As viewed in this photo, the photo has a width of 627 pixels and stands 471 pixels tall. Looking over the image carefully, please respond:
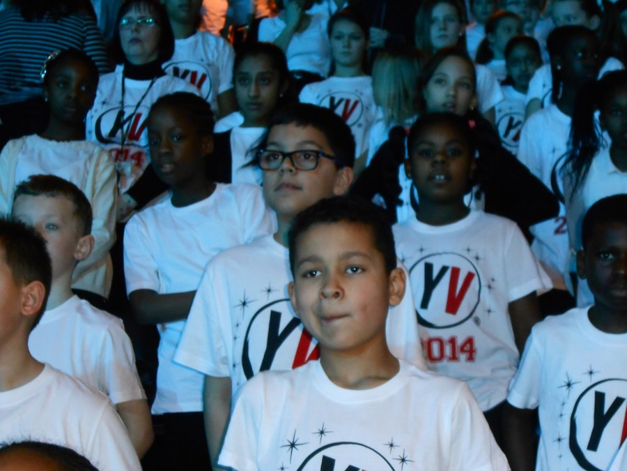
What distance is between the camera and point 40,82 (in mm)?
5090

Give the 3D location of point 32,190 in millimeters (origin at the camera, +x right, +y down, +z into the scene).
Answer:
(-913, -147, 3088)

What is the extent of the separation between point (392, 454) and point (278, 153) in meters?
1.24

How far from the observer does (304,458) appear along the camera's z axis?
2244mm

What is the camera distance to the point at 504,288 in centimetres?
337

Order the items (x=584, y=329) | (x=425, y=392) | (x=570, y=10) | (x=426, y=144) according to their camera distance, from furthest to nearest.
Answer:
(x=570, y=10) > (x=426, y=144) > (x=584, y=329) > (x=425, y=392)

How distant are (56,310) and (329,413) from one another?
103 centimetres

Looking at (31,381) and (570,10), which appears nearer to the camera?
(31,381)

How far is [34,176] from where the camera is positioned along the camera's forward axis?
10.3 feet

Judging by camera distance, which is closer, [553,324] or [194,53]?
[553,324]

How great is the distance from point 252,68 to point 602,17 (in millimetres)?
2846

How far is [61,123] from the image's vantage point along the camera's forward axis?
4.24 meters

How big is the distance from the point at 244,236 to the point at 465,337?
905 mm

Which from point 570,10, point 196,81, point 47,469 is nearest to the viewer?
point 47,469

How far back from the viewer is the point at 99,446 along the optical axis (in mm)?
2254

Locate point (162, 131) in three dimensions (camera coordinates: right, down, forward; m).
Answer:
(-0.60, -0.41, 3.77)

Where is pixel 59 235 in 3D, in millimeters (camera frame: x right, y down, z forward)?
(-809, 0, 3031)

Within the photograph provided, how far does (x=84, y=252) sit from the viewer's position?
3066 mm

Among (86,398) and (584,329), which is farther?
(584,329)

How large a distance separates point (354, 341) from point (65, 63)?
2550 millimetres

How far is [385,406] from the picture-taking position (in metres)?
2.25

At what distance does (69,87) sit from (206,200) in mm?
1066

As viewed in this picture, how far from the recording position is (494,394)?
10.7 ft
